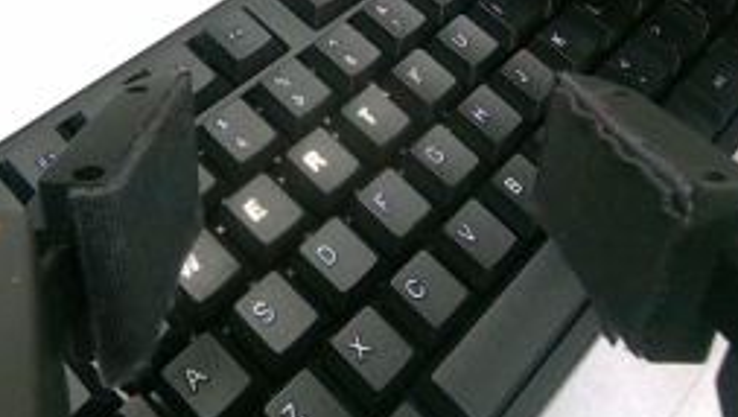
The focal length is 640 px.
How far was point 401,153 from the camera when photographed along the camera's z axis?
0.521ft

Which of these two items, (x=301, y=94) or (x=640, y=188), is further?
(x=301, y=94)

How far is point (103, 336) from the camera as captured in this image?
0.079m

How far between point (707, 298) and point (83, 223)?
0.248 ft

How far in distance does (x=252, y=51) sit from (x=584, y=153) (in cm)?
9.3

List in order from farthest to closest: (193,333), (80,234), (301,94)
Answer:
(301,94) → (193,333) → (80,234)

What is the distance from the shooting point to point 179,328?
129 millimetres

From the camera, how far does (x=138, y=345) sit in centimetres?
8.2

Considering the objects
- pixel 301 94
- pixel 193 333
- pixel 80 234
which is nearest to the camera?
pixel 80 234

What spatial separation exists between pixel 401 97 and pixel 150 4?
8.3 centimetres

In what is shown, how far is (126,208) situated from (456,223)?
88 millimetres

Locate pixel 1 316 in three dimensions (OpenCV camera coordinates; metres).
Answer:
(-0.036, 0.011, 0.061)

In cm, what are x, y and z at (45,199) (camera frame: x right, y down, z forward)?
(-3.9, -0.1, 7.3)

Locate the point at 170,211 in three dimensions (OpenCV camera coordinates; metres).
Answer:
(-0.030, 0.000, 0.095)

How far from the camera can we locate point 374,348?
13.4 cm

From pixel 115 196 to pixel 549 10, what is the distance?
15.1 centimetres

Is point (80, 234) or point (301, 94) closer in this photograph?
point (80, 234)

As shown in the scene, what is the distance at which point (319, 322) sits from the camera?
134 millimetres

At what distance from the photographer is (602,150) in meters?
0.090

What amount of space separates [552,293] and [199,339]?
3.13 inches

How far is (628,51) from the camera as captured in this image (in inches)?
7.22

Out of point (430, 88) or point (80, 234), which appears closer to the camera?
point (80, 234)

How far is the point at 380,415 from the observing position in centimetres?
13.1
